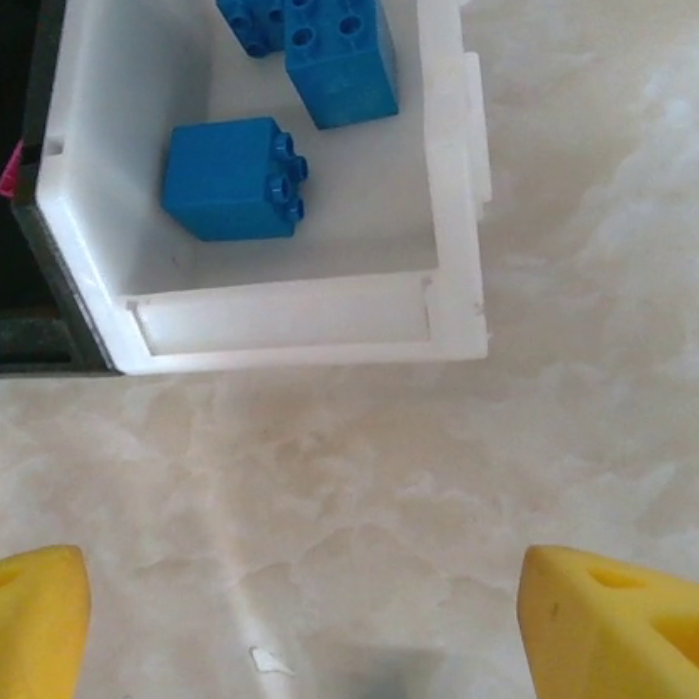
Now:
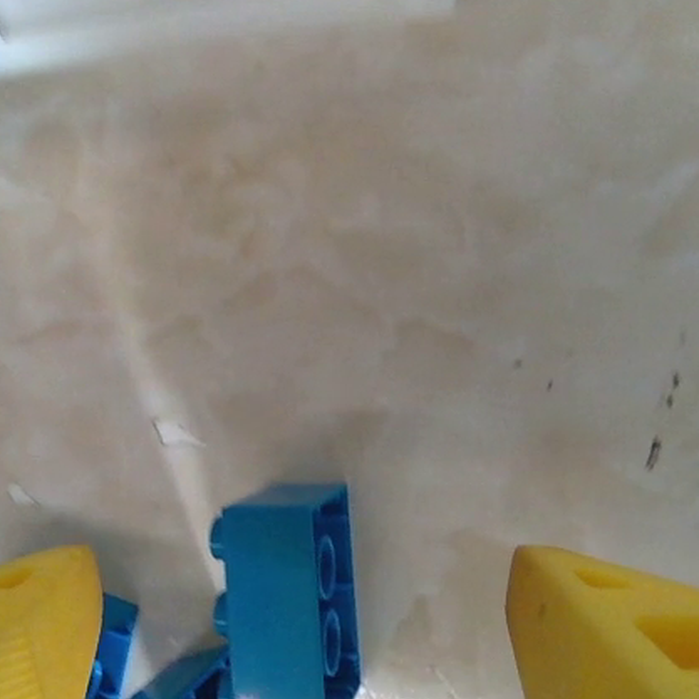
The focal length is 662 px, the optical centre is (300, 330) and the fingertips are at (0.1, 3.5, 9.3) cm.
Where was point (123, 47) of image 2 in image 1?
[242, 366]
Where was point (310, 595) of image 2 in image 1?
out of view
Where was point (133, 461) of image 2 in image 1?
[231, 685]
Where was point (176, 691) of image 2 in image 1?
out of view
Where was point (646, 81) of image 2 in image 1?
[631, 396]
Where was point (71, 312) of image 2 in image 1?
[182, 550]
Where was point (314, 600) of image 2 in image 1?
out of view
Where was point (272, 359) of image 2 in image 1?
[349, 602]
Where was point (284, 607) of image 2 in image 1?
out of view
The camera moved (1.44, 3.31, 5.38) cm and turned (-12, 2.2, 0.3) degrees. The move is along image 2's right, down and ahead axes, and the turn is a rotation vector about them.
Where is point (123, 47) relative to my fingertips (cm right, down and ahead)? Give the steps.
In image 1: (242, 366)
Lens distortion: small
Without the rotation = (242, 366) rotated by (12, -2.2, -0.3) degrees = (215, 227)
Shift in y = 227 − 47 = 180 px
Pixels from centre = 227 − 330 = -103 px
Depth = (focal length × move down − pixels from centre × move ahead) / shift = (662 × 3.31 − (-103) × 5.38) / 180 = (2191.22 − (-554.14)) / 180 = 2745.36 / 180 = 15.3 cm
Right of the camera = (x − centre x) × depth / focal length = (123 − 300) × 15.3 / 662 = -4.1 cm
Down from the camera = (y − centre y) × depth / focal length = (47 − 330) × 15.3 / 662 = -6.5 cm
Offset = (right, down, depth) − fingertips = (-4.1, -6.5, 15.3) − (0.1, 3.5, 9.3) = (-4.2, -10.0, 6.0) cm
Between the fingers? no
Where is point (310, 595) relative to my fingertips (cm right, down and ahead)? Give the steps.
In image 1: out of view, so can't triangulate
Depth ≈ 12.9 cm
Right of the camera = (x − centre x) × depth / focal length = (310 − 300) × 12.9 / 662 = 0.2 cm
Down from the camera = (y − centre y) × depth / focal length = (595 − 330) × 12.9 / 662 = 5.2 cm
Offset = (right, down, depth) − fingertips = (0.2, 5.2, 12.9) − (0.1, 3.5, 9.3) = (0.1, 1.7, 3.6) cm
Between the fingers? no
